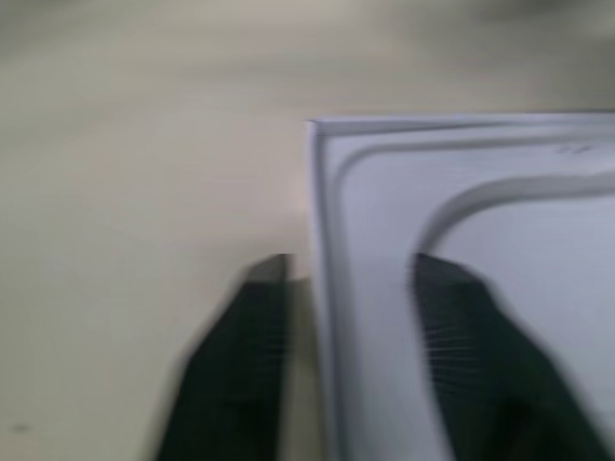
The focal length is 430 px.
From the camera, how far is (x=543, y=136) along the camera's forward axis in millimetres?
117

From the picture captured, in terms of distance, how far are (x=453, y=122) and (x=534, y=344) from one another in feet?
0.223

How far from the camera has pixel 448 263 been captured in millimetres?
88

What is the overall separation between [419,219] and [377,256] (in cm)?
1.6

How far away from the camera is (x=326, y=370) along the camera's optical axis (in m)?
0.092

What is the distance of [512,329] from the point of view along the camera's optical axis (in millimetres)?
70

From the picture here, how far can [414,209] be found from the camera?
11.1 cm

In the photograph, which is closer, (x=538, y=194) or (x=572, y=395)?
(x=572, y=395)

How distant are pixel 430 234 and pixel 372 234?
16mm

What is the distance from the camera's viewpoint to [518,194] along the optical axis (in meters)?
0.115

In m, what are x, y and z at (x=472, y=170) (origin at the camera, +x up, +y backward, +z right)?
(0.016, -0.115, 0.045)

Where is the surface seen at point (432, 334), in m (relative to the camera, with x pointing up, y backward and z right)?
(-0.019, -0.078, 0.023)

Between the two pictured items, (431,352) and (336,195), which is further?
(336,195)

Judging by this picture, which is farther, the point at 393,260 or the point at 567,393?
the point at 393,260

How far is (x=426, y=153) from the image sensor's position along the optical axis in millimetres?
115

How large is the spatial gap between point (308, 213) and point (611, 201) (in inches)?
3.23

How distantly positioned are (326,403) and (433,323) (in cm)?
2.9

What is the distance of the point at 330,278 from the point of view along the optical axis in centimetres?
10.1

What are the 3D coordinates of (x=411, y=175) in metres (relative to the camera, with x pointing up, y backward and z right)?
(0.015, -0.113, 0.028)

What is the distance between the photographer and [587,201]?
4.46 inches

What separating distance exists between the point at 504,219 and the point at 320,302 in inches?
2.19
